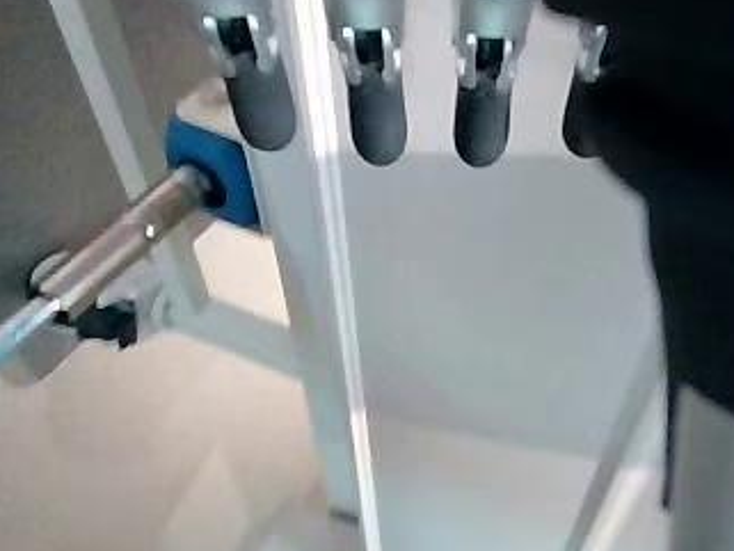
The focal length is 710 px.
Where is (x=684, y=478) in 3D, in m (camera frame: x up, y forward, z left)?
(-0.025, 0.081, -0.039)

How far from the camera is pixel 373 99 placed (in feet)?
0.56

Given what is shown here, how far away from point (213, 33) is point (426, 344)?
14.4 centimetres

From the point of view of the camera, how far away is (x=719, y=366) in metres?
0.07

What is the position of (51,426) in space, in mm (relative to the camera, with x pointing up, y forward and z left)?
(-161, 779, 329)

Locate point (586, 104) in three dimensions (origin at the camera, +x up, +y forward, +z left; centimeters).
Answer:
(1.6, 6.7, -2.0)

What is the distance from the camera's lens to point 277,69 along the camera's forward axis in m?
0.16

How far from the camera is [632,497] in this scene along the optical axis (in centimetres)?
25.7

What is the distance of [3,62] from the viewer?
0.64 metres

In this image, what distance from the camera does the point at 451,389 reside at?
0.27m

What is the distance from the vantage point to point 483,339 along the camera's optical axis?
242 mm

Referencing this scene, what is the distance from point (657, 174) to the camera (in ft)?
0.20

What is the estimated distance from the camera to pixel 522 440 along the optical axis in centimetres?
26.7
